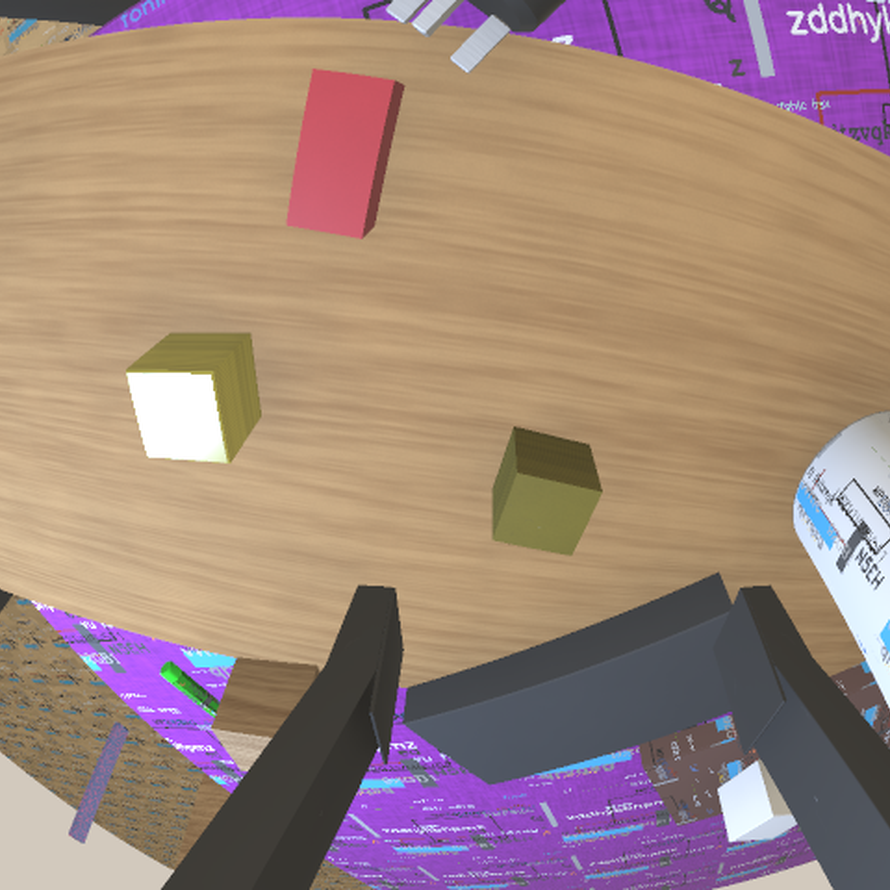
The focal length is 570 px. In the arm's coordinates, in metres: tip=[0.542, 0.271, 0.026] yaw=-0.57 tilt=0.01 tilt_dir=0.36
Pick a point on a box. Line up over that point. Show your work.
Box: at (581, 690)
Spot straight below the gripper: (533, 374)
Error right in the picture ≈ 0.031 m
Error up in the picture ≈ -0.143 m
Picture right, in the arm's axes = (cos(yaw), sin(yaw)) = (cos(-0.57), sin(-0.57)) = (0.842, -0.540)
Picture up, in the arm's axes = (-sin(yaw), cos(yaw)) = (0.540, 0.842)
Move = error right * picture right + error up * picture up = 0.031 * (0.842, -0.540) + (-0.143) * (0.540, 0.842) = (-0.051, -0.137) m
Target = tip + move = (0.542, 0.271) + (-0.051, -0.137) = (0.491, 0.134) m
Length of the move = sqrt((-0.051)^2 + (-0.137)^2) = 0.146 m
Lined up before moving (within 0.02 m)? 0.146 >= 0.02, so no
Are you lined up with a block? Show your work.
Block: at (544, 492)
Spot straight below the gripper: (533, 374)
Error right in the picture ≈ 0.004 m
Error up in the picture ≈ -0.026 m
Picture right, in the arm's axes = (cos(yaw), sin(yaw)) = (cos(-0.57), sin(-0.57)) = (0.842, -0.540)
Picture up, in the arm's axes = (-sin(yaw), cos(yaw)) = (0.540, 0.842)
Move = error right * picture right + error up * picture up = 0.004 * (0.842, -0.540) + (-0.026) * (0.540, 0.842) = (-0.011, -0.024) m
Target = tip + move = (0.542, 0.271) + (-0.011, -0.024) = (0.531, 0.247) m
Length of the move = sqrt((-0.011)^2 + (-0.024)^2) = 0.026 m
Lined up (within 0.02 m)? 0.026 >= 0.02, so no
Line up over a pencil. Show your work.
Pencil: at (190, 688)
Spot straight below the gripper: (533, 374)
Error right in the picture ≈ -0.185 m
Error up in the picture ≈ -0.193 m
Picture right, in the arm's axes = (cos(yaw), sin(yaw)) = (cos(-0.57), sin(-0.57)) = (0.842, -0.540)
Picture up, in the arm's axes = (-sin(yaw), cos(yaw)) = (0.540, 0.842)
Move = error right * picture right + error up * picture up = -0.185 * (0.842, -0.540) + (-0.193) * (0.540, 0.842) = (-0.260, -0.063) m
Target = tip + move = (0.542, 0.271) + (-0.260, -0.063) = (0.282, 0.208) m
Length of the move = sqrt((-0.260)^2 + (-0.063)^2) = 0.268 m
Lined up before moving (within 0.02 m)? 0.268 >= 0.02, so no
